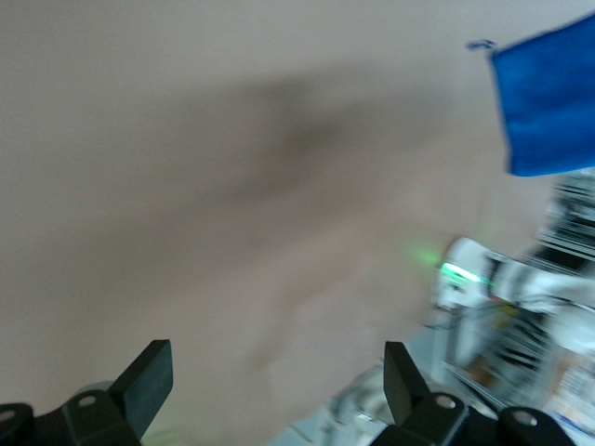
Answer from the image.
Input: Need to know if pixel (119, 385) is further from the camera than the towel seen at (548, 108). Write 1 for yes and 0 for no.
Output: 0
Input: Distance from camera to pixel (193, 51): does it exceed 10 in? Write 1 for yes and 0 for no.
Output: 1
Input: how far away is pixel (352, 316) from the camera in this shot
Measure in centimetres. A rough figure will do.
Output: about 89 cm
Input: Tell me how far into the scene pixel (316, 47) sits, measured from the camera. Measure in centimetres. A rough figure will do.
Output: about 59 cm
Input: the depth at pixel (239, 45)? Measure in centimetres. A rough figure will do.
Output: about 51 cm
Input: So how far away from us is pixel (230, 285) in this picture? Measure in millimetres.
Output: about 634 mm
